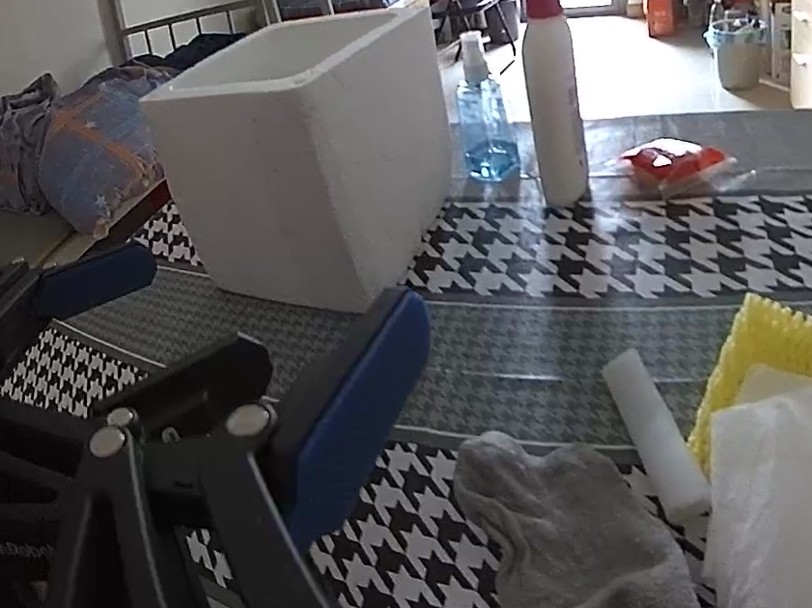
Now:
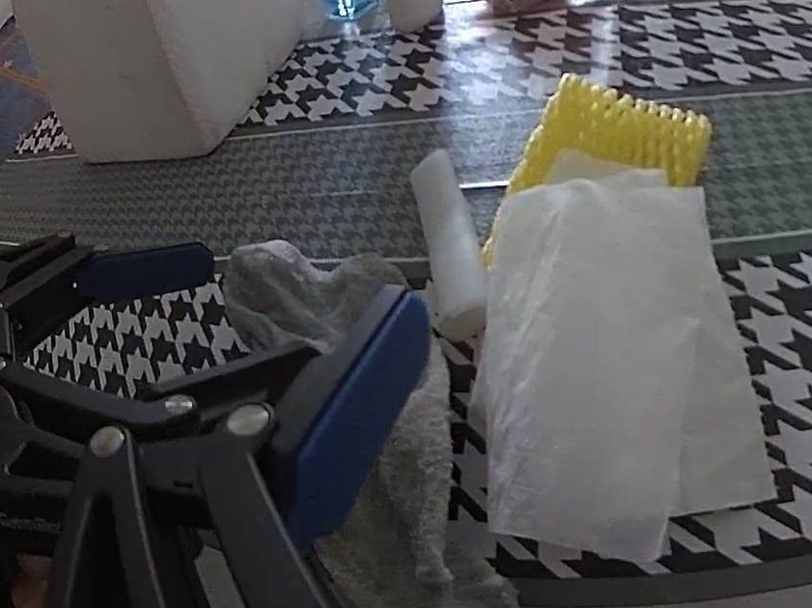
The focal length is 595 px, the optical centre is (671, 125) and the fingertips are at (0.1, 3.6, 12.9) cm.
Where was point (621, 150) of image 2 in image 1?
[798, 363]
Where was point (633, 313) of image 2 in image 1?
out of view
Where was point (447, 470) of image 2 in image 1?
out of view
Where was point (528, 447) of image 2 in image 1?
[764, 607]
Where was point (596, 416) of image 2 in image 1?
[808, 581]
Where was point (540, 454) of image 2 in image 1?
out of view
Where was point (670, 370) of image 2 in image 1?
out of view
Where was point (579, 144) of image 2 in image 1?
[765, 358]
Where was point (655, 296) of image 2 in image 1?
out of view
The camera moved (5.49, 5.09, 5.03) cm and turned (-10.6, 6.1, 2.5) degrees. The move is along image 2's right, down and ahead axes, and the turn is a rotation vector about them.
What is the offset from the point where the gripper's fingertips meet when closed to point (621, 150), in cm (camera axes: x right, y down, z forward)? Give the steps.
Same point in image 1: (798, 363)
Lens distortion: too large to triangulate
Depth ≈ 23.5 cm
Right of the camera = (x − centre x) × depth / focal length = (621 − 671) × 23.5 / 595 = -2.0 cm
Down from the camera = (y − centre y) × depth / focal length = (150 − 125) × 23.5 / 595 = 1.0 cm
Offset = (right, down, depth) − fingertips = (-2.0, 1.0, 23.5) − (0.1, 3.6, 12.9) = (-2.1, -2.6, 10.6) cm
Is that point where the fingertips would close? no
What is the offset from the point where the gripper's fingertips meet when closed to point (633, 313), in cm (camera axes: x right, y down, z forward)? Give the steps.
Same point in image 1: out of view, so can't triangulate
Depth ≈ 16.5 cm
Right of the camera ≈ -1.1 cm
Down from the camera ≈ 5.4 cm
Offset = (right, down, depth) − fingertips = (-1.1, 5.4, 16.5) − (0.1, 3.6, 12.9) = (-1.2, 1.8, 3.6) cm
Is that point where the fingertips would close? no
